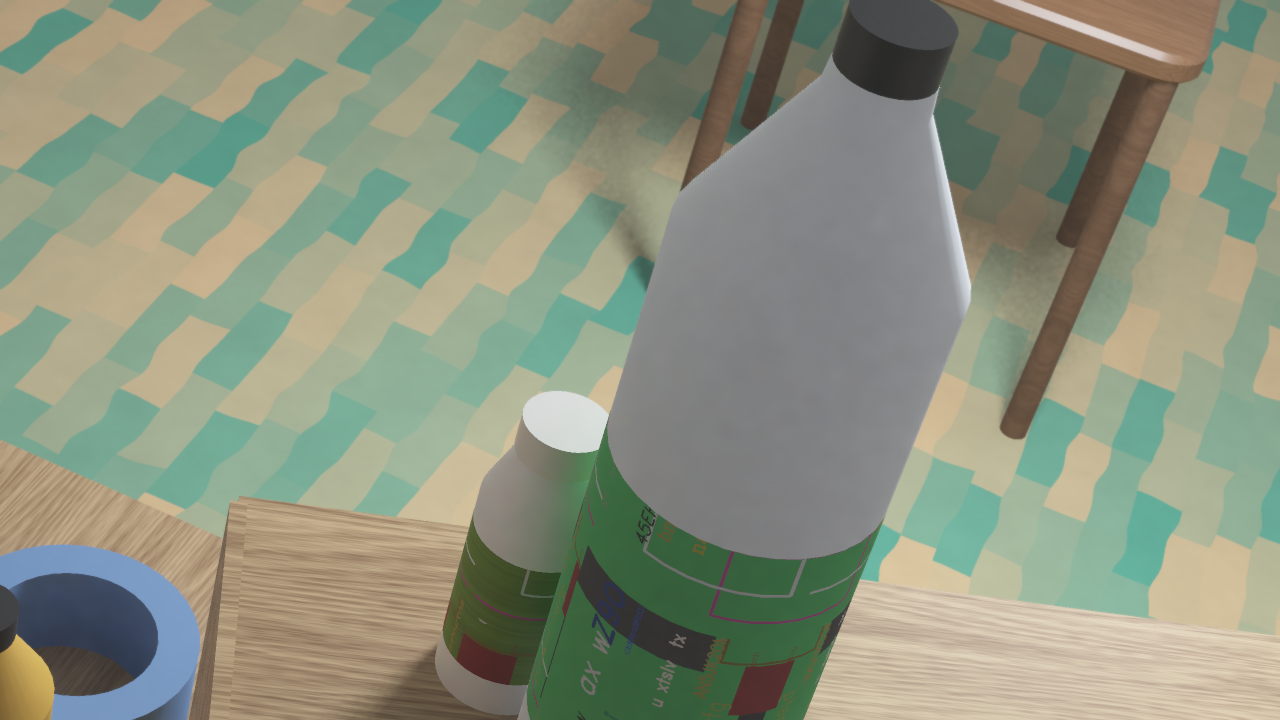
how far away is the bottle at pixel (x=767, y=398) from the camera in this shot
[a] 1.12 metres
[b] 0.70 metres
b
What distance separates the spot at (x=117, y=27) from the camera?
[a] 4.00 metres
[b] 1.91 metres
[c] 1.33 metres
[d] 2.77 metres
d
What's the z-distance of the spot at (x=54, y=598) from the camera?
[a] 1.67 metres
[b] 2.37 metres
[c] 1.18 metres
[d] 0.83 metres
c
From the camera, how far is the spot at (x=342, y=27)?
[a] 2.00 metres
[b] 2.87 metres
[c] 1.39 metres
b
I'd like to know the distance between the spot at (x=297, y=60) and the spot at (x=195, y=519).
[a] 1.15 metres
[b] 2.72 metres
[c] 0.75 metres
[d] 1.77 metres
c
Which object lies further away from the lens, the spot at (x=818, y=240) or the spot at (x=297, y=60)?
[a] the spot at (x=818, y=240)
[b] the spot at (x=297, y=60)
b
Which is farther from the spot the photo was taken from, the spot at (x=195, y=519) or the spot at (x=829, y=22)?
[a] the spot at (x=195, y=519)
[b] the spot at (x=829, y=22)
b
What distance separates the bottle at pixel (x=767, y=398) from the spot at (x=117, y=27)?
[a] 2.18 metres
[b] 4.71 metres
a
